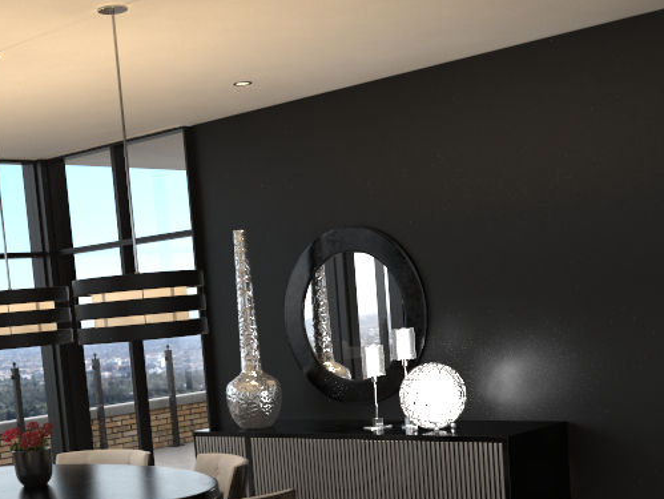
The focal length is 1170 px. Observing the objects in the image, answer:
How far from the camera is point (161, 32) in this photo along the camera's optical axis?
5353 millimetres

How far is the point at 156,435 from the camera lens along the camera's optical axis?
8310 mm

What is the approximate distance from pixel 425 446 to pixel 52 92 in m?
2.74

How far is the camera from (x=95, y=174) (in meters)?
8.63

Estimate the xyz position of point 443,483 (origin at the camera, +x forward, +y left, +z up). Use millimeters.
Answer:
(6053, -584, -1205)

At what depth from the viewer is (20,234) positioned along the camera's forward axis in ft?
28.8

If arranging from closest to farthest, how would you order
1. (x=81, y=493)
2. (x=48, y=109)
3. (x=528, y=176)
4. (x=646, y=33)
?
(x=81, y=493) → (x=646, y=33) → (x=528, y=176) → (x=48, y=109)

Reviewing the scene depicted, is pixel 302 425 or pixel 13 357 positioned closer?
pixel 302 425

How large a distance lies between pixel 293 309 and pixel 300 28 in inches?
91.0

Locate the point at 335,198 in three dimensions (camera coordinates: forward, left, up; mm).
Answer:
(7252, -19, 295)

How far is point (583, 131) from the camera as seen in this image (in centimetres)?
625

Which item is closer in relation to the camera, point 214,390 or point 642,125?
point 642,125

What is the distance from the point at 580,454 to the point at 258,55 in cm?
264

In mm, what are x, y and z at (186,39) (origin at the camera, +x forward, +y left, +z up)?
(5533, 665, 943)

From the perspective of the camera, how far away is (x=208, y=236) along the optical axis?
7.94 meters

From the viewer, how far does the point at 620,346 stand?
6.11m

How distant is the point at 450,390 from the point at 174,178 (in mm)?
2831

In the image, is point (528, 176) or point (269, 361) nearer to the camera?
point (528, 176)

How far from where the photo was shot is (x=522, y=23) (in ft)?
19.7

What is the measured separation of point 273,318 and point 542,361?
1919 mm

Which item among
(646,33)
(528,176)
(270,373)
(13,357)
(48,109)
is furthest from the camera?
(13,357)

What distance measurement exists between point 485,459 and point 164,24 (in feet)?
8.49

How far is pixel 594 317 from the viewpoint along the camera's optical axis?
244 inches
